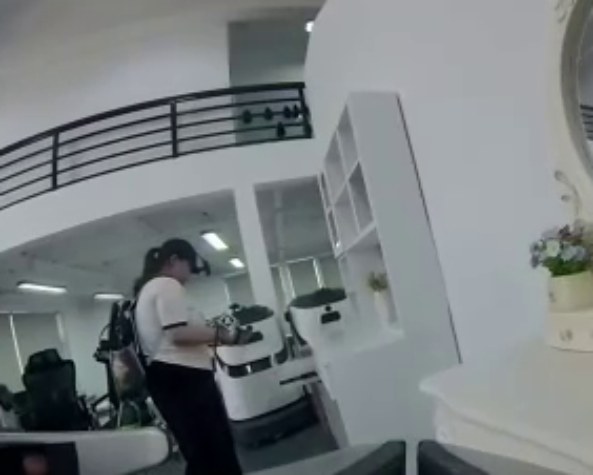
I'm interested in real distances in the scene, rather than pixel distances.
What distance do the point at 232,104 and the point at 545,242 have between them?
12.659 feet

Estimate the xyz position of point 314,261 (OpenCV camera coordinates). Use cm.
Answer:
(18.5, 25.6, 349.6)

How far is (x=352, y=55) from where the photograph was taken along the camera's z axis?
6.499ft

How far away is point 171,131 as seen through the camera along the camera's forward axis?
370.2 centimetres

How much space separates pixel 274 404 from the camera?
2374mm

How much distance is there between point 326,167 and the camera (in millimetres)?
2036

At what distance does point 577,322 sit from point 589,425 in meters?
0.29

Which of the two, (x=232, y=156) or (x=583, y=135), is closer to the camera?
(x=583, y=135)

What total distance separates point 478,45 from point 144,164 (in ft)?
11.40

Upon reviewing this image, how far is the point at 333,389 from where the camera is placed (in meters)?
1.17

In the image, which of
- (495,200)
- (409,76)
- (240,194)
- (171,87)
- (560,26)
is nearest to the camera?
(560,26)

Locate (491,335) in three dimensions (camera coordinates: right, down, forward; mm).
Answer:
(687, 349, 962)

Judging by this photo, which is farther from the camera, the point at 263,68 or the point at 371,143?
the point at 263,68

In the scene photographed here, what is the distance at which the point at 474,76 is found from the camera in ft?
2.84

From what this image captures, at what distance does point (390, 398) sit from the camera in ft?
3.82

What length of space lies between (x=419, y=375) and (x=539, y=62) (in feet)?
3.94

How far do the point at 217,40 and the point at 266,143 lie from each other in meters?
1.79

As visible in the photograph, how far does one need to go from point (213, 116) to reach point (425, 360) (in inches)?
138.98

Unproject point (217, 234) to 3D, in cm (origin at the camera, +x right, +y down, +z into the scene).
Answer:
(-92.4, -4.4, 396.0)

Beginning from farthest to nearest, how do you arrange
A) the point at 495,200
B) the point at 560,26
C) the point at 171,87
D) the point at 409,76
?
the point at 171,87
the point at 409,76
the point at 495,200
the point at 560,26

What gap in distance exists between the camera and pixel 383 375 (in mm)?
1184

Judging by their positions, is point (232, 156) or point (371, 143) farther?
point (232, 156)

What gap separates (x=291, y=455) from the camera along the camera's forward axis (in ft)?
6.44
